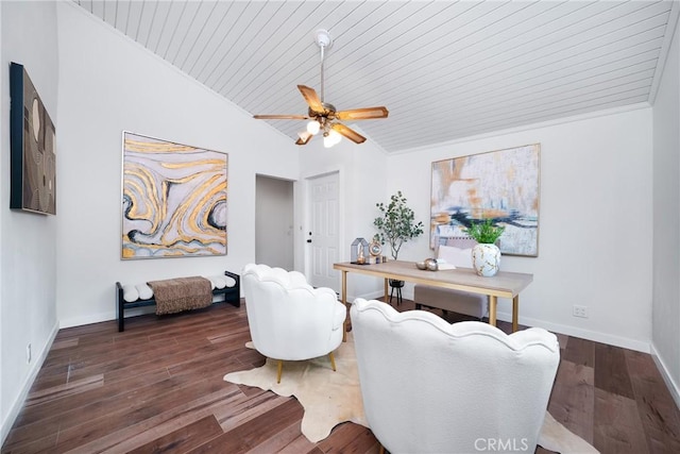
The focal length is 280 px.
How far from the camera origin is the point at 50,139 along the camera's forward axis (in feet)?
7.87

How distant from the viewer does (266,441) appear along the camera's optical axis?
147cm

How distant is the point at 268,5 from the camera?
2547mm

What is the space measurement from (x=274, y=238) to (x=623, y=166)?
5592 millimetres

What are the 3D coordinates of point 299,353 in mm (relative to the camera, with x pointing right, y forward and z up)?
(-289, 1981, -895)

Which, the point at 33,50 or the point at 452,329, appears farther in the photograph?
the point at 33,50

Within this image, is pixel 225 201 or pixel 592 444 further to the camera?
pixel 225 201

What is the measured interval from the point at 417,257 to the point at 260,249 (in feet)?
11.2

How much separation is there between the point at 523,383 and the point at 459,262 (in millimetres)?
2447

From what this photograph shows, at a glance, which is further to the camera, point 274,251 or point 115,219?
point 274,251

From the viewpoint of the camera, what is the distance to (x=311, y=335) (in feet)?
6.48

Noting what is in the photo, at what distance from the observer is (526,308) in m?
3.28

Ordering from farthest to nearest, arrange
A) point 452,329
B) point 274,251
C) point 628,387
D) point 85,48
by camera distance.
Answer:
point 274,251
point 85,48
point 628,387
point 452,329

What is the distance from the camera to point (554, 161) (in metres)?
3.08

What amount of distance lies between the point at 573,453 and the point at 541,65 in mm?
2817

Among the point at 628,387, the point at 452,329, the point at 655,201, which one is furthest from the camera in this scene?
the point at 655,201

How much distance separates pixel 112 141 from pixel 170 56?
129 centimetres

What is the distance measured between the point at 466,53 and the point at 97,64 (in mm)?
3982

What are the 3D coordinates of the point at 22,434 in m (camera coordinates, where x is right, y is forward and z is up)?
(-1.70, 1.50, -1.11)

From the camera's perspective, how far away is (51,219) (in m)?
2.71

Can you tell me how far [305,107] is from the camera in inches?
155

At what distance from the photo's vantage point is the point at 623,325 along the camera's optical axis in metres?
2.71

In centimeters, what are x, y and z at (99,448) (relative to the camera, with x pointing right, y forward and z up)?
(-122, 142, -112)
